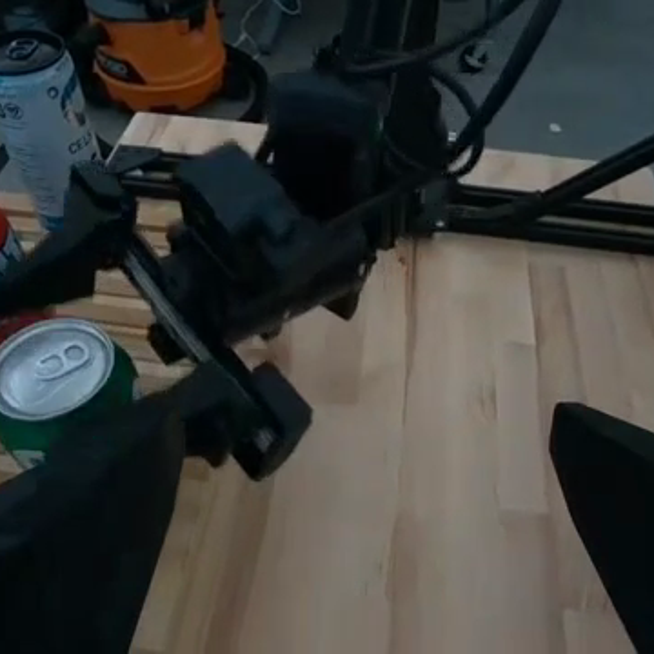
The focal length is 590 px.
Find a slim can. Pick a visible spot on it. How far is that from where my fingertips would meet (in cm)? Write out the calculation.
Where the fingertips would meet: pixel (383, 436), depth ≈ 11.0 cm
Slim can: pixel (28, 82), depth ≈ 34.4 cm
Ahead = object depth - fingertip depth = 34.4 - 11.0 = 23.4 cm
Right of the fingertips ≈ -18.8 cm
Down from the fingertips ≈ -16.7 cm
Distance = √(ahead² + right² + down²) = √(23.4² + (-18.8)² + (-16.7)²) = 34.3 cm
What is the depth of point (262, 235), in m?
0.253
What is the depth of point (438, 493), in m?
0.532
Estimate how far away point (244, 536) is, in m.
0.500
